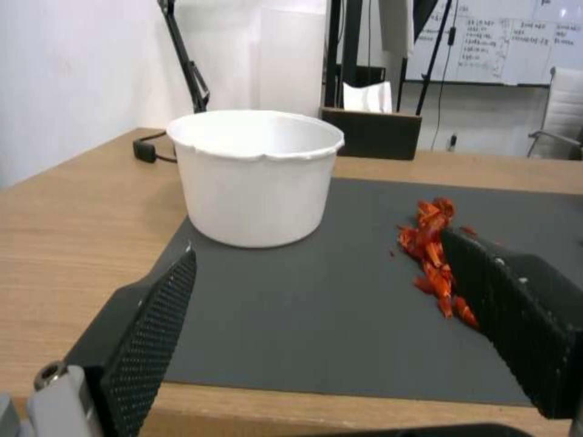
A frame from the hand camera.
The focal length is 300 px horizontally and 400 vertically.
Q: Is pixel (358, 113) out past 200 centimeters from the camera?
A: no
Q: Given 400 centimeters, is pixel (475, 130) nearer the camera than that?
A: yes
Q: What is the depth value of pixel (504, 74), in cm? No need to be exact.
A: 230 centimeters
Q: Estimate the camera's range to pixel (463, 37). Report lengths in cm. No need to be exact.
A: 224 centimeters
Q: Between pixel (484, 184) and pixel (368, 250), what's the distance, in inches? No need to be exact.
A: 15 inches
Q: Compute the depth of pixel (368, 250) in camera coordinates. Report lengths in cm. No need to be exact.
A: 36 centimeters
